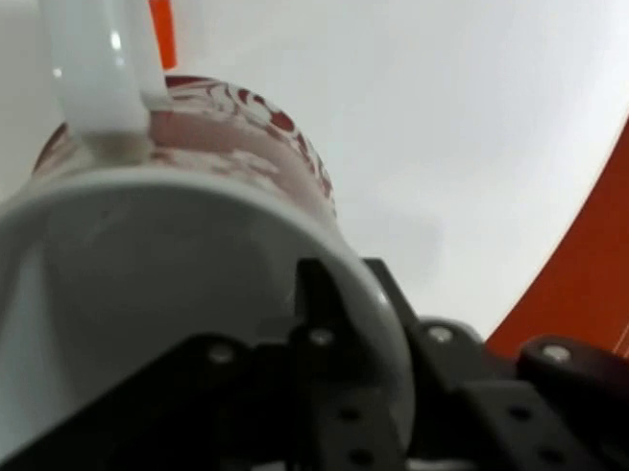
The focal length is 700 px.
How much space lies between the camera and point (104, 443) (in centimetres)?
9.5

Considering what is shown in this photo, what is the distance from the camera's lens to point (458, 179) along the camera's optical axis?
0.29 meters

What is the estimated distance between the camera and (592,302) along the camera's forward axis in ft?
2.26

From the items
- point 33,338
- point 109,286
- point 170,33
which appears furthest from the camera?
point 170,33

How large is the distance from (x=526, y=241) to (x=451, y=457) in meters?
0.21

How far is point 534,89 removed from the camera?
0.908 ft

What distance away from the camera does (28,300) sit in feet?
0.56

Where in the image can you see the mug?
(156, 273)

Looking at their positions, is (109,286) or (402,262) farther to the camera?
(402,262)

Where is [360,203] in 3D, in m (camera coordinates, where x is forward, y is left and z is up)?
(0.283, -0.017, 0.013)

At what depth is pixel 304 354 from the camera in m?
0.12

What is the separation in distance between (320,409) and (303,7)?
178mm

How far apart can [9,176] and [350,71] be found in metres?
0.13

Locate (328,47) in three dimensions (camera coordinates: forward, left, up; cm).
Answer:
(25.3, -0.5, 6.7)

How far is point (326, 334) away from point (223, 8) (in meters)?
0.15

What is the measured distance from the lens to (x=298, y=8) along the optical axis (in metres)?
0.24

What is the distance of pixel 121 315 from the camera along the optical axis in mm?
200

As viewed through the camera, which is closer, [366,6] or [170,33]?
[170,33]
